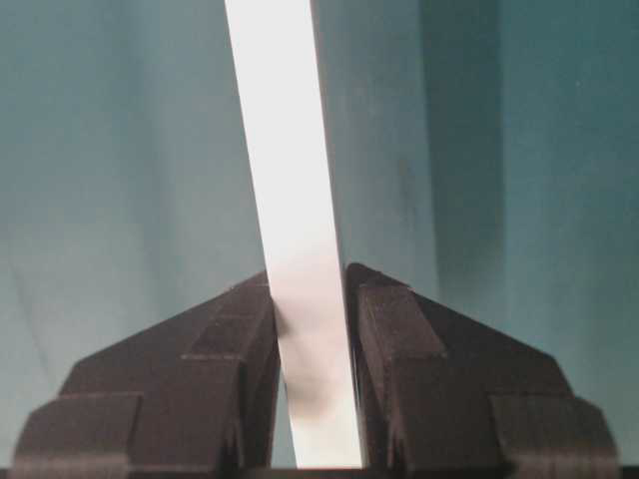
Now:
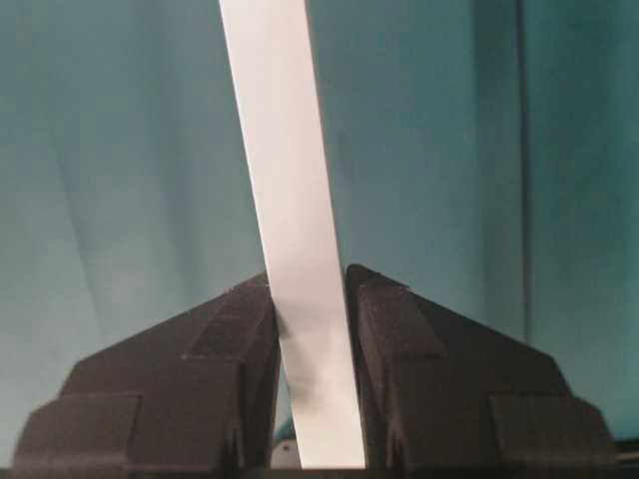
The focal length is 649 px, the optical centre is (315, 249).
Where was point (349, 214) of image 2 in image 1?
[416, 276]
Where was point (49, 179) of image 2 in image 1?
out of view
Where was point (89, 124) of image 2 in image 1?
[27, 139]
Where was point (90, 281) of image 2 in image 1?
[42, 358]
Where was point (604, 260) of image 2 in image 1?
out of view
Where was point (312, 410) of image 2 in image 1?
moved
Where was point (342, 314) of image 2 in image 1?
moved
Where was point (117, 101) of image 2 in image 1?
[67, 106]
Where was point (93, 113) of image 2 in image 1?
[32, 123]
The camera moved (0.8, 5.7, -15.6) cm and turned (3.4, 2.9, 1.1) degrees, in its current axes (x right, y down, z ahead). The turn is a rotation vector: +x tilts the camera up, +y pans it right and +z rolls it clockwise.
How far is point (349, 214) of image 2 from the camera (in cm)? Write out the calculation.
Match in image 1: (416, 276)
Lens distortion: small
Corrected for the turn = (416, 276) rotated by (-3.4, -2.9, -1.1) degrees = (384, 313)
Disparity in y = 313 - 214 = 99 px
Pixels from centre = 313 - 249 = 64 px
Depth = (focal length * move down - pixels from centre * move ahead) / disparity = (649 * 5.7 - 64 * (-15.6)) / 99 = (3699.3 - (-998.4)) / 99 = 4697.7 / 99 = 47.5 cm
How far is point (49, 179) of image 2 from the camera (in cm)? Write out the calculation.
Match in image 1: out of view, so can't triangulate
Depth by eye ≈ 46.4 cm
